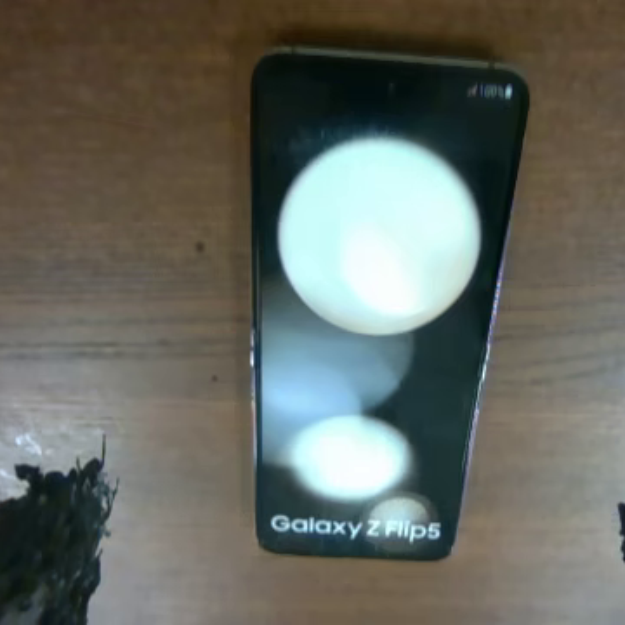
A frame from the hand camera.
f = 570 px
<question>Fingertips to the phone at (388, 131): how far in cm? Reply in plain English.</question>
<answer>Looks like 9.6 centimetres.</answer>
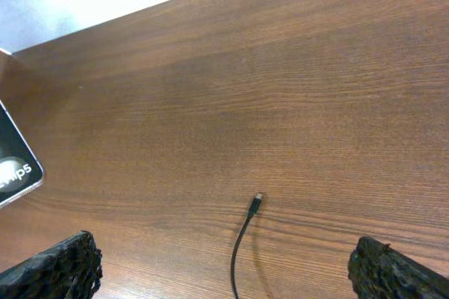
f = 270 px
<question>Fingertips to the phone: how far in cm? Reply in plain English.</question>
<answer>Looks like 19.7 centimetres.</answer>
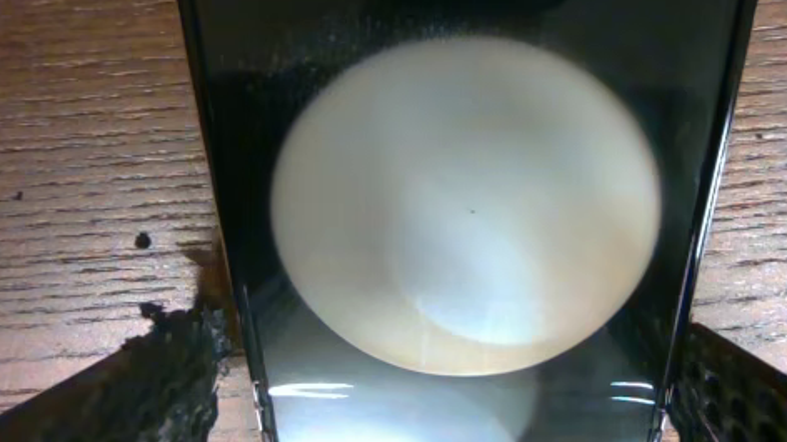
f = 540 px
<question>Fingertips to the phone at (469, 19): how far in cm? Reply in plain English.</question>
<answer>Looks like 5.8 centimetres.</answer>
